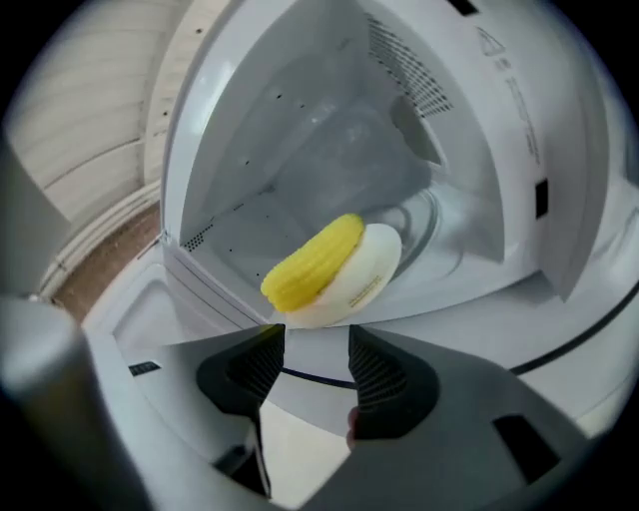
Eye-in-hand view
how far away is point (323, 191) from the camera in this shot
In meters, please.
0.331 meters
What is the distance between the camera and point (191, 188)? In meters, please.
0.116 meters
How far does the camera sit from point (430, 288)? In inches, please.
4.3 inches
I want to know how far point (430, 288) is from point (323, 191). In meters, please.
0.294 meters
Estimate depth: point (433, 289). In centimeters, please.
10.8 centimeters
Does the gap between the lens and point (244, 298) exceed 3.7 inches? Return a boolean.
true
